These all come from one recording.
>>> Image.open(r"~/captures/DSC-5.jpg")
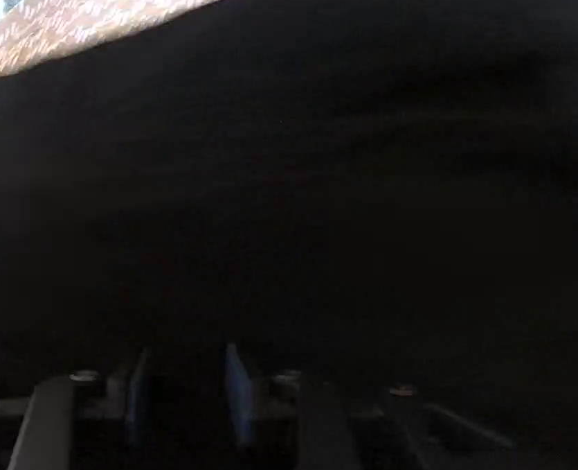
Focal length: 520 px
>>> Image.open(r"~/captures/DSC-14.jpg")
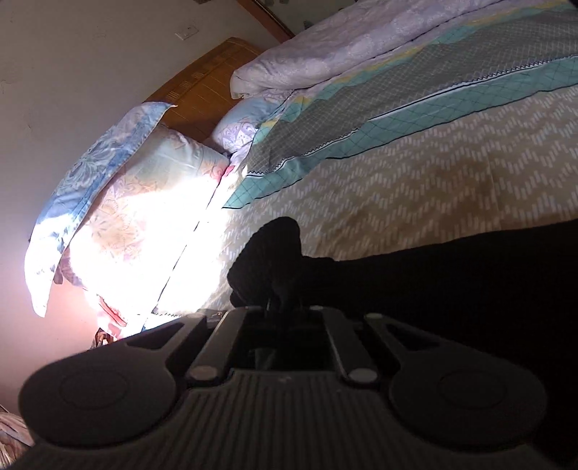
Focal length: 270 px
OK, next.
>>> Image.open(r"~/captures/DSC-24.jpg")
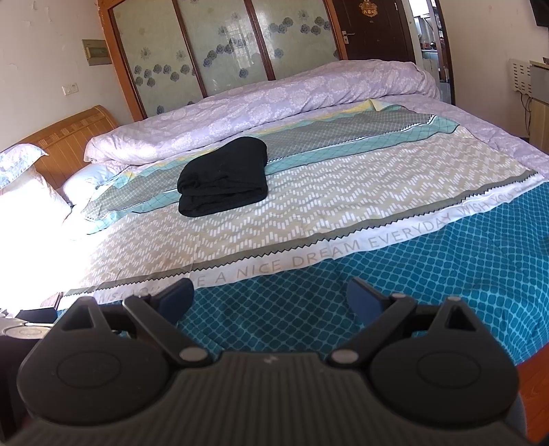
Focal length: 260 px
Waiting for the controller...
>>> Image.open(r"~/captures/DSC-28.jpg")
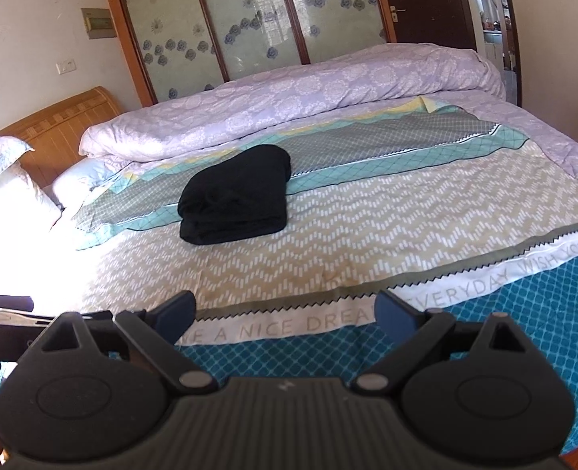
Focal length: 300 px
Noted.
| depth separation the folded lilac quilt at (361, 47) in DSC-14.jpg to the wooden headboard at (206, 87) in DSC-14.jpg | 54.3 centimetres |
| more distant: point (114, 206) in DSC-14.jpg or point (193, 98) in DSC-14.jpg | point (193, 98) in DSC-14.jpg |
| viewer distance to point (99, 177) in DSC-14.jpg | 63.1 centimetres |
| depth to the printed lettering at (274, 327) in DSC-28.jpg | 32.1 centimetres |
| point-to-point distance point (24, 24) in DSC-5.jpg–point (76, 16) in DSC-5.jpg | 10.4 centimetres |
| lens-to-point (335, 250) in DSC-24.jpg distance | 32.8 centimetres |
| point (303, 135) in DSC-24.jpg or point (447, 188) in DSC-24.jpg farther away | point (303, 135) in DSC-24.jpg |
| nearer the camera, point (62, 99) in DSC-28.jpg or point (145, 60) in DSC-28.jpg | point (62, 99) in DSC-28.jpg |
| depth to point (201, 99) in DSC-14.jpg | 120.3 centimetres |
